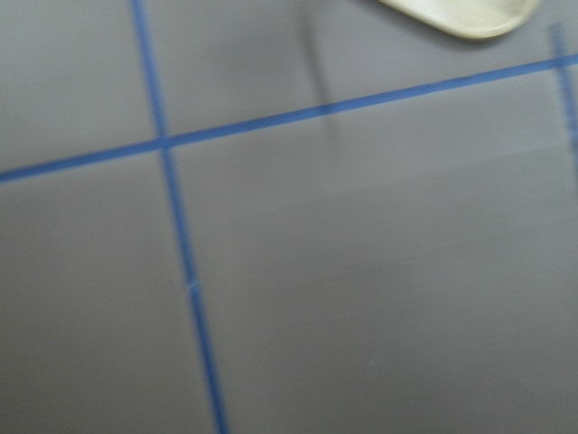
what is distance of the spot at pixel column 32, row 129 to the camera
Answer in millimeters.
382

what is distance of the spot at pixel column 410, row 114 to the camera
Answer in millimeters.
411

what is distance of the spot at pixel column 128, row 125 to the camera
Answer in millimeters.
389

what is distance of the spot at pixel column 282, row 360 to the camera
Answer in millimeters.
393

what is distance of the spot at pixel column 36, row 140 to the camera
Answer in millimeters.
382

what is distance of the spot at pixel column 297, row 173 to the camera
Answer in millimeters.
400

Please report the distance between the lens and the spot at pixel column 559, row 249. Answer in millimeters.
419

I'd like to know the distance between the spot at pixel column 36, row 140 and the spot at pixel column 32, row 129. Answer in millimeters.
11

